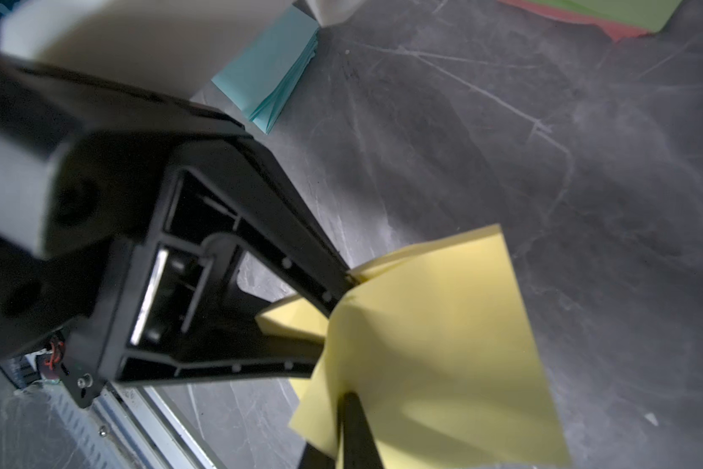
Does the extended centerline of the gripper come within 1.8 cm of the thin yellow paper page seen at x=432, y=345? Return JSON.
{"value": false}
